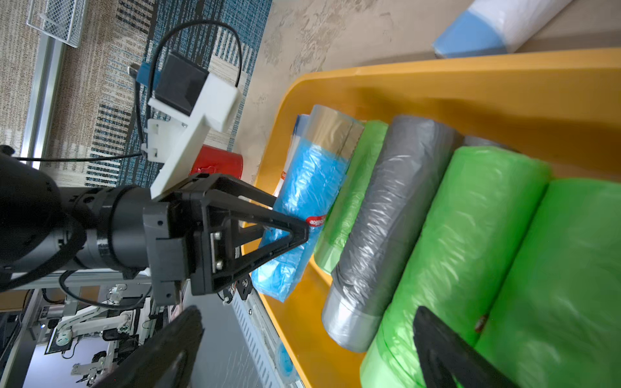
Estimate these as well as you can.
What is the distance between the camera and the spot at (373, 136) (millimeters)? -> Around 207 mm.
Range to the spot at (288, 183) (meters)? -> I'd say 0.177 m.
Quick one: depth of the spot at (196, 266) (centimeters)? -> It's about 14.1 cm away.
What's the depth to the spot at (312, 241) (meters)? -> I'd say 0.179 m.
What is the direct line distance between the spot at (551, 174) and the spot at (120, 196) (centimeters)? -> 24.9 cm or so.
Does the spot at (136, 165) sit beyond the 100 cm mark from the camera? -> no
